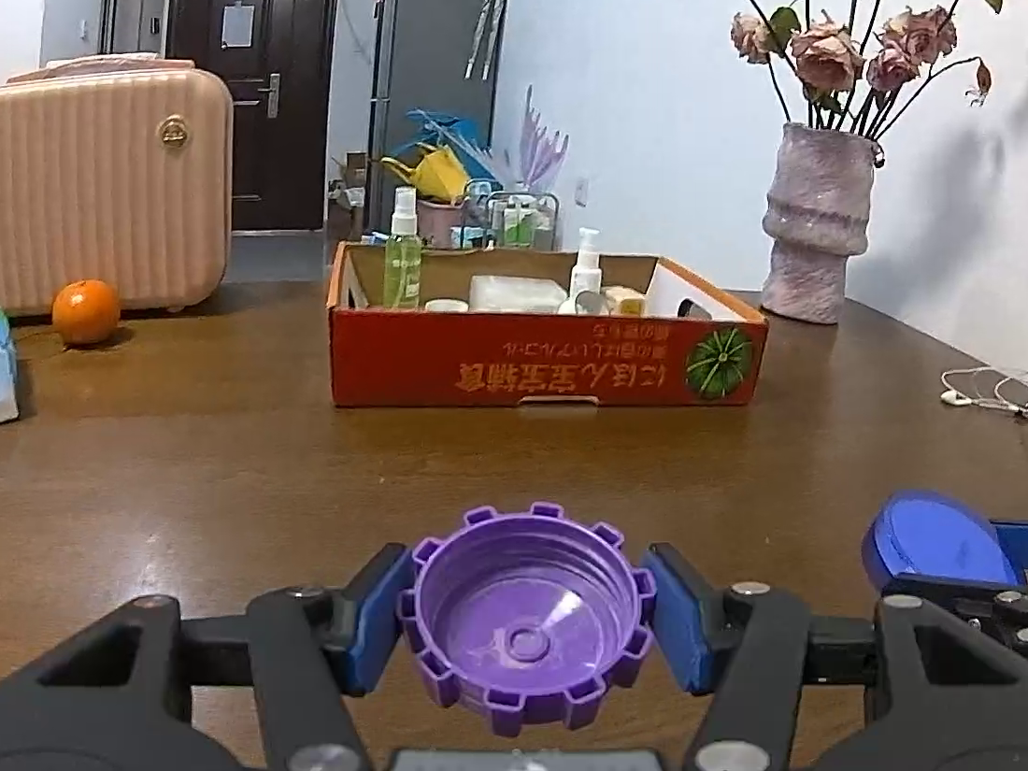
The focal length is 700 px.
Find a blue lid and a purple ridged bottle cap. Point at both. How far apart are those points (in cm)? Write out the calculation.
Blue lid: at (920, 533), depth ≈ 20.9 cm
Purple ridged bottle cap: at (526, 613), depth ≈ 13.7 cm
Difference across the image ≈ 13.4 cm
Depth difference = 20.9 - 13.7 = 7.2 cm
Total distance = √(difference across the image² + depth difference²) = √(13.4² + 7.2²) = 15.2 cm
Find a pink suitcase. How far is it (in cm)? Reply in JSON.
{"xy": [91, 166], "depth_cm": 52.1}
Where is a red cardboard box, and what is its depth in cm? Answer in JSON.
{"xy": [692, 348], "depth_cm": 50.2}
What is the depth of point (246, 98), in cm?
415.5
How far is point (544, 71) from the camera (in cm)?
239.8
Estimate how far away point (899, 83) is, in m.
0.631
